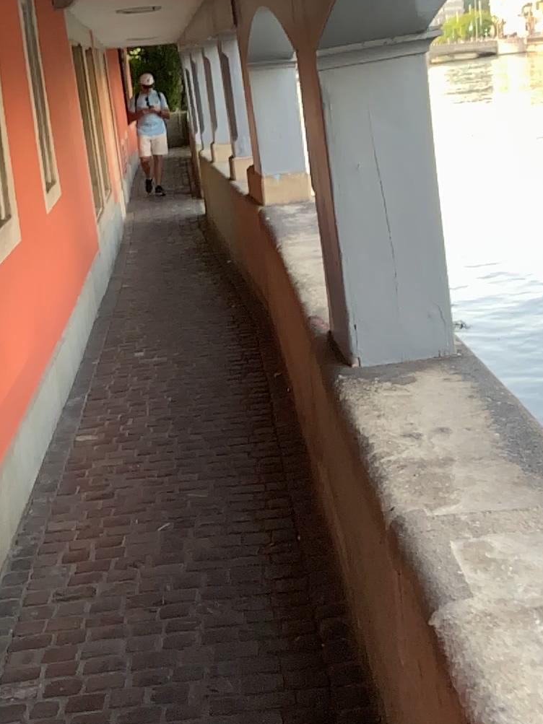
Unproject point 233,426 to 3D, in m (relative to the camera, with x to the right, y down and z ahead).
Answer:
(-0.16, 0.27, 4.90)

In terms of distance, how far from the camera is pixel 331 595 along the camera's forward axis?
3.28 metres

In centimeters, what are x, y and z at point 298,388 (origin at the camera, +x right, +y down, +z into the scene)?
(10, 10, 443)

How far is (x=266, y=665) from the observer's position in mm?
2924

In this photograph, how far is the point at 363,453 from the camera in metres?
2.57

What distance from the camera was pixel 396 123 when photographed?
3019 millimetres

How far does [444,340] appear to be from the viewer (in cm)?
317

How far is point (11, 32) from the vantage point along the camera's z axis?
4728 millimetres

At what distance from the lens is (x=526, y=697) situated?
1515 millimetres

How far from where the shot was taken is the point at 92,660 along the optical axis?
303 centimetres

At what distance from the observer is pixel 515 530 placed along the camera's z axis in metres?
2.03

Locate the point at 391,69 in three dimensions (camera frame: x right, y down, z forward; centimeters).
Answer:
(31, -76, 298)
